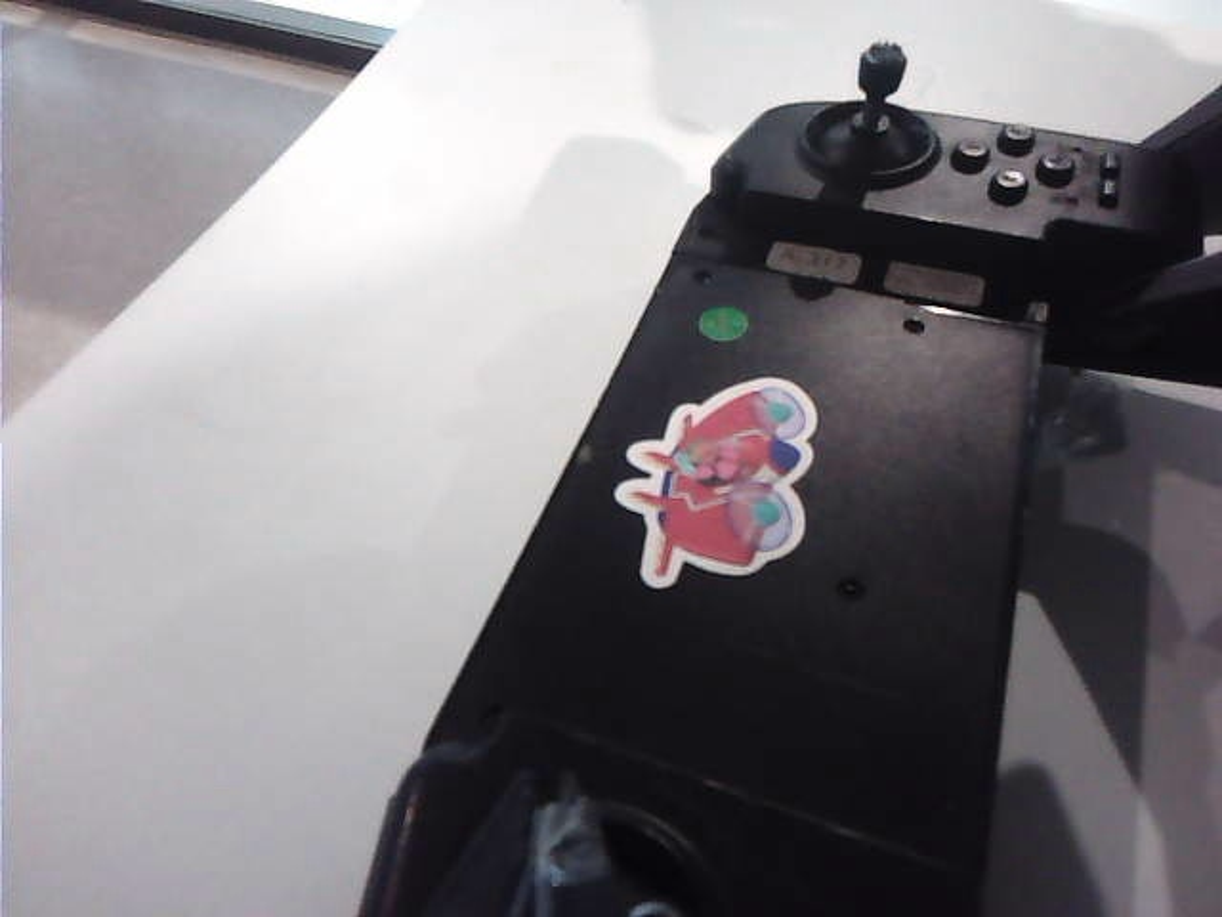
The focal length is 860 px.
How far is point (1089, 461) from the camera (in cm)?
20.6
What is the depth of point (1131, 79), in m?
0.32
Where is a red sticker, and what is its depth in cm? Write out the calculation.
Pixel: (718, 505)
Edges: (639, 513), (811, 456)
Span in the image = sqrt((811 - 639)^2 + (513 - 456)^2) = 181 px
Actual span ≈ 3.4 cm
Distance = focal length * actual span / span in the image = 860 * 3.4 / 181 = 16.2 cm
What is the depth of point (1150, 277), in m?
0.18
